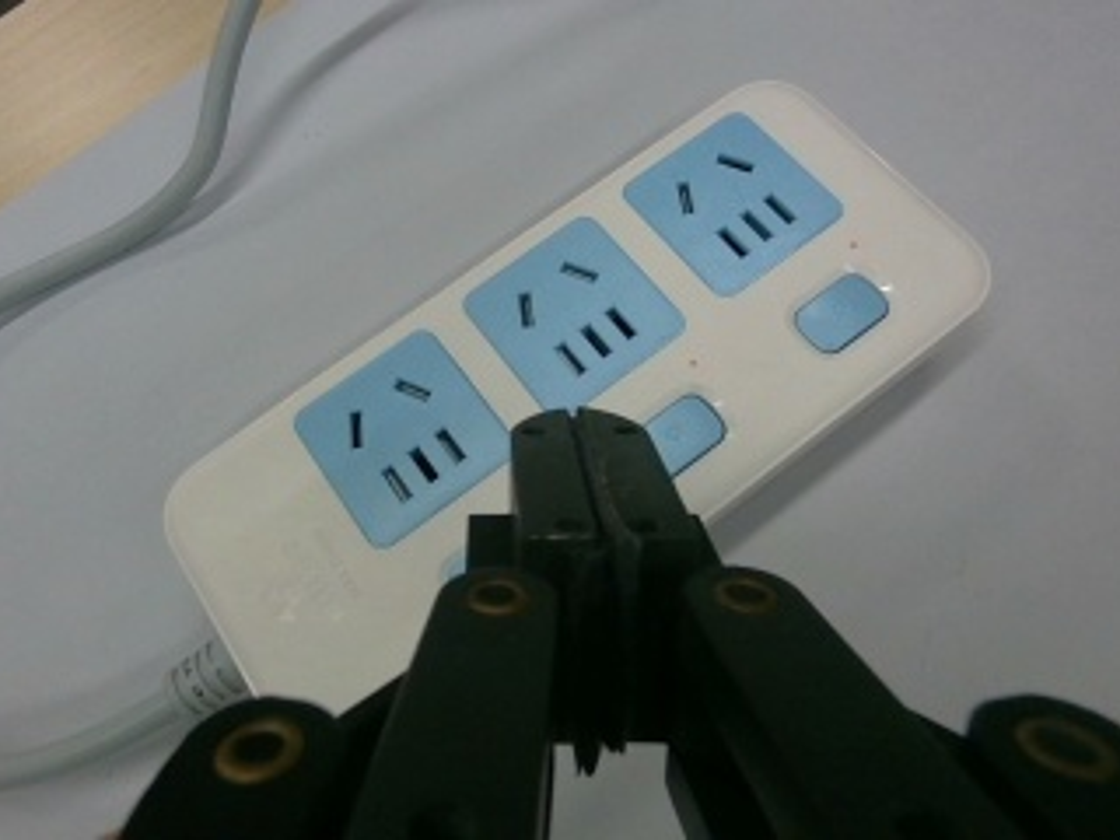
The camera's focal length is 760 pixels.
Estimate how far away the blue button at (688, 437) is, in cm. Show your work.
Actual size ≈ 1.1 cm
Endpoints: (668, 406), (701, 455)
Size in pixels = sqrt((701 - 668)^2 + (455 - 406)^2) = 59 px
Depth = focal length * actual size / size in pixels = 760 * 1.1 / 59 = 14.2 cm
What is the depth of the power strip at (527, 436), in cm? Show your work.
Actual size ≈ 16.6 cm
Endpoints: (228, 645), (901, 178)
Size in pixels = sqrt((901 - 228)^2 + (645 - 178)^2) = 819 px
Depth = focal length * actual size / size in pixels = 760 * 16.6 / 819 = 15.4 cm
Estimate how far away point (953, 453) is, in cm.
17.1
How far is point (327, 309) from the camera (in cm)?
19.8
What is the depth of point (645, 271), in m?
0.158
